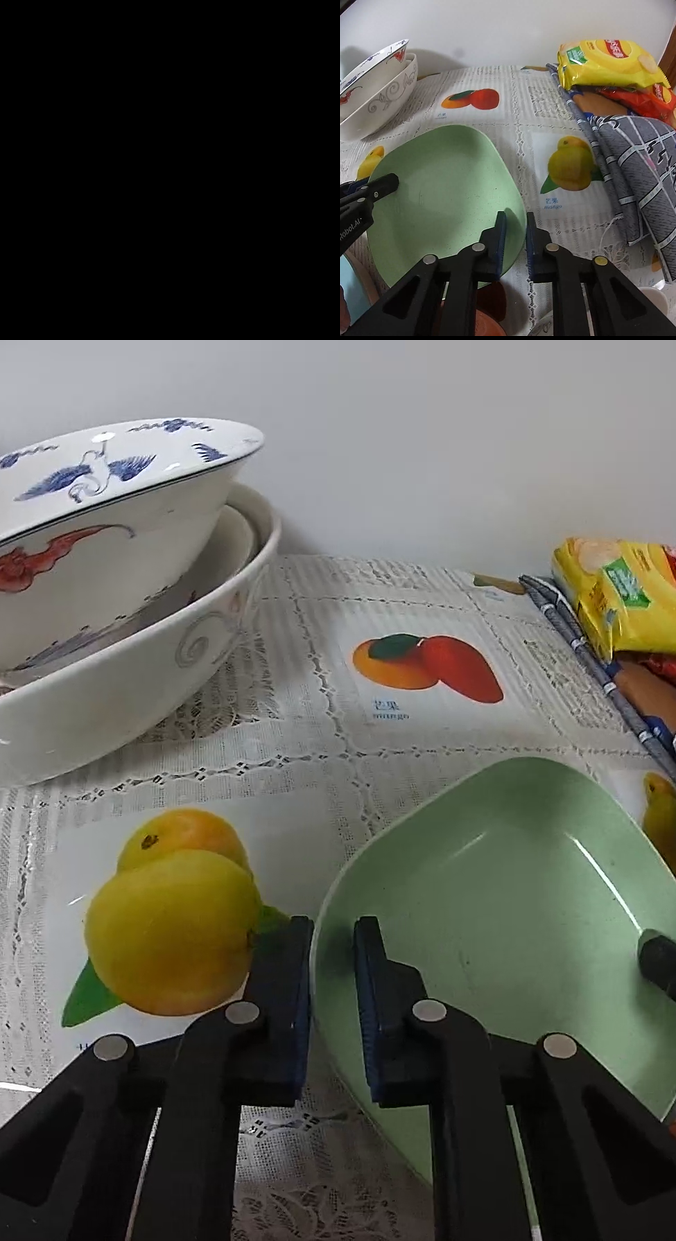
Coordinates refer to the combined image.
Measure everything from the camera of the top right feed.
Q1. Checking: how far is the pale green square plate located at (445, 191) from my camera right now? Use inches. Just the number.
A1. 5.4

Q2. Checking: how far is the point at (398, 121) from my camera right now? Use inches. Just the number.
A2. 7.6

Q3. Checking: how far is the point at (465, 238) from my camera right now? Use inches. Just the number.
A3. 4.8

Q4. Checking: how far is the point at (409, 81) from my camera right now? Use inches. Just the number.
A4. 6.8

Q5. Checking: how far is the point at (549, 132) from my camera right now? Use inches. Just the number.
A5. 7.0

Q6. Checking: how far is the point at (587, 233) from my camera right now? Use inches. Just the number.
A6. 4.9

